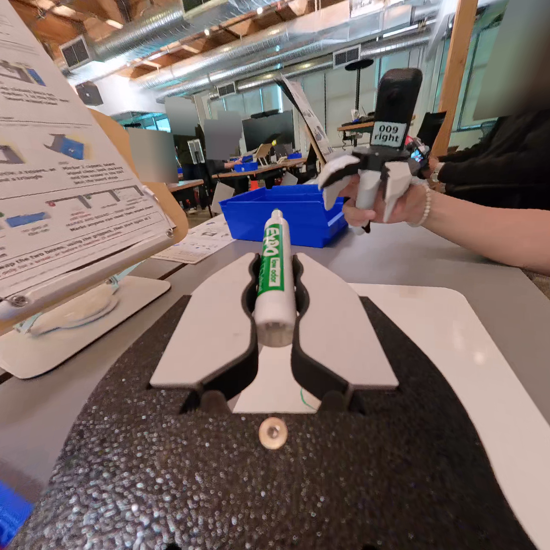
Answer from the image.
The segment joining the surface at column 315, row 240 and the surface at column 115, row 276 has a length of 40cm.
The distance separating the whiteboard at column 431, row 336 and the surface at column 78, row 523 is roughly 29cm.
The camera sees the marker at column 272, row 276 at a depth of 10cm.
